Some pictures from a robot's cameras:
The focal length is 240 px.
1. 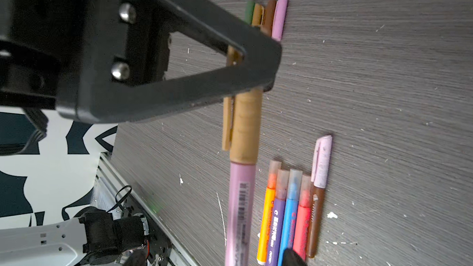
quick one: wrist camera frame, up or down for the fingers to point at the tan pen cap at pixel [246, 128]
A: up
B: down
A
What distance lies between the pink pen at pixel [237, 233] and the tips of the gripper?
1.6 centimetres
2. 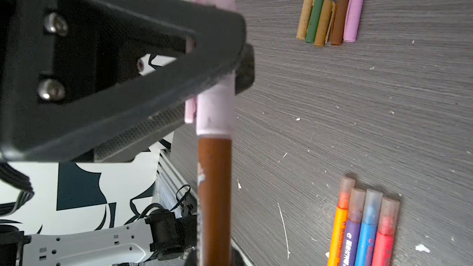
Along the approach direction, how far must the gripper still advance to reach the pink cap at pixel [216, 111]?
1.2 centimetres
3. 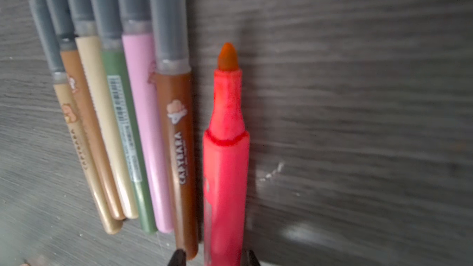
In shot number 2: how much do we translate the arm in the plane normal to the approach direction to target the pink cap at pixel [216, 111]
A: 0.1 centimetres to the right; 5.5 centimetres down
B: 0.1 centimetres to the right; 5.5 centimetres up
B
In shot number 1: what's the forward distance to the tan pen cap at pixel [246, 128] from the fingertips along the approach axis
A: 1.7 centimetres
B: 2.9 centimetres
B
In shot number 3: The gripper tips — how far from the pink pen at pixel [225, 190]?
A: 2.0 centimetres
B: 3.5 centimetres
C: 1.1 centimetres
B
